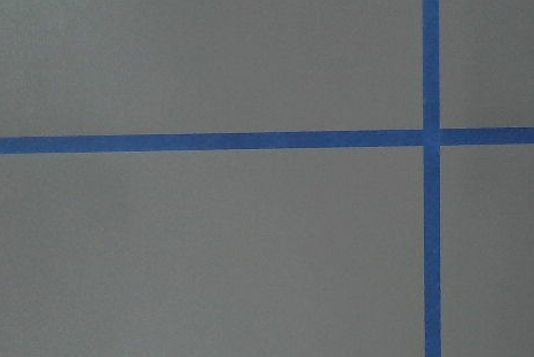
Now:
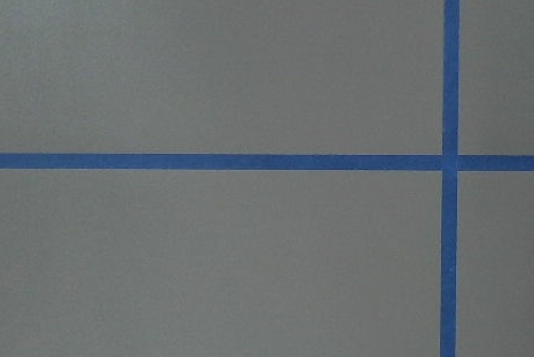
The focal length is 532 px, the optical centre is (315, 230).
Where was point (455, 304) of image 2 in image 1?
[439, 288]
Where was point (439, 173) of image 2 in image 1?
[420, 149]
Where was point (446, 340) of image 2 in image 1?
[430, 325]
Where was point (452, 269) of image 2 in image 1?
[435, 250]
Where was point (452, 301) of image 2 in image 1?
[436, 284]
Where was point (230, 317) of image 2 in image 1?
[202, 307]
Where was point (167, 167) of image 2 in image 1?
[130, 148]
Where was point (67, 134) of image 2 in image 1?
[21, 116]
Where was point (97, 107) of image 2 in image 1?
[53, 86]
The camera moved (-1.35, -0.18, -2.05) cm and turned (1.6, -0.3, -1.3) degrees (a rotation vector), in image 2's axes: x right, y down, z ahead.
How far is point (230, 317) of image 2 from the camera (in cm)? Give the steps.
Match in image 1: (202, 307)
Lens distortion: small
Corrected for the turn = (202, 307) rotated by (-1.6, 0.3, 1.3) degrees = (203, 320)
Parallax in x = 203 - 230 = -27 px
Pixels from centre = 203 - 315 = -112 px
Depth = (focal length × move right - pixels from centre × move ahead) / parallax = (532 × (-1.35) - (-112) × (-2.05)) / (-27) = (-718.2 - 229.6) / (-27) = -947.8 / (-27) = 35.1 cm
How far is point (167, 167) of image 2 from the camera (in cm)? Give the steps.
Match in image 1: (130, 148)
Lens distortion: small
Corrected for the turn = (130, 148) rotated by (-1.6, 0.3, 1.3) degrees = (136, 159)
Parallax in x = 136 - 167 = -31 px
Pixels from centre = 136 - 315 = -179 px
Depth = (focal length × move right - pixels from centre × move ahead) / parallax = (532 × (-1.35) - (-179) × (-2.05)) / (-31) = (-718.2 - 366.95) / (-31) = -1085.15 / (-31) = 35.0 cm
